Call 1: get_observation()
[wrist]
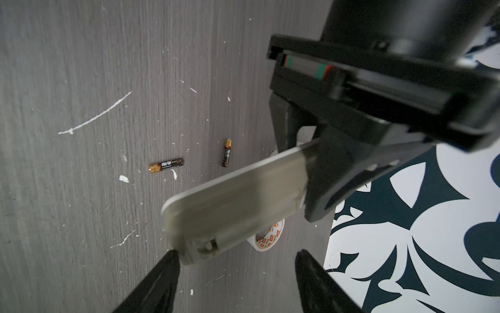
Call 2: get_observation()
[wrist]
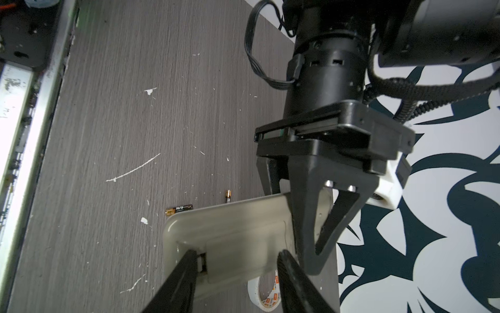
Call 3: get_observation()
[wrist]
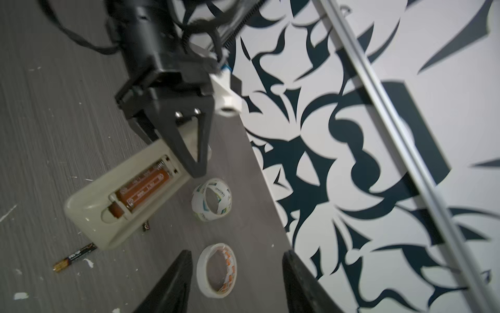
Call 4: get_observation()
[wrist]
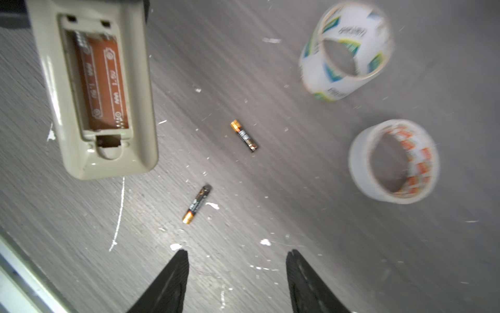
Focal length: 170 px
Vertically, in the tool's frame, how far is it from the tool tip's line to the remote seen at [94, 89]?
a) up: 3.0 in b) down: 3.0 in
a
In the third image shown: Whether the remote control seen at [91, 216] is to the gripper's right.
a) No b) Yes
a
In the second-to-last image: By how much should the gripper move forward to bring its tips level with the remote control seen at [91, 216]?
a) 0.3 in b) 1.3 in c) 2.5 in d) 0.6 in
b
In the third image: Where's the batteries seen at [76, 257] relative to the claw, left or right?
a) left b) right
a
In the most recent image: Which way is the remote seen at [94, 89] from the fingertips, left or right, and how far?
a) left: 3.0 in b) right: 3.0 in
a
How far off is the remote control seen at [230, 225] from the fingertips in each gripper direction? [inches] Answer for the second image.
left: 0.2 in / up: 0.2 in / forward: 0.6 in
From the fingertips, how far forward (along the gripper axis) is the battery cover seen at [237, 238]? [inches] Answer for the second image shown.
0.5 in
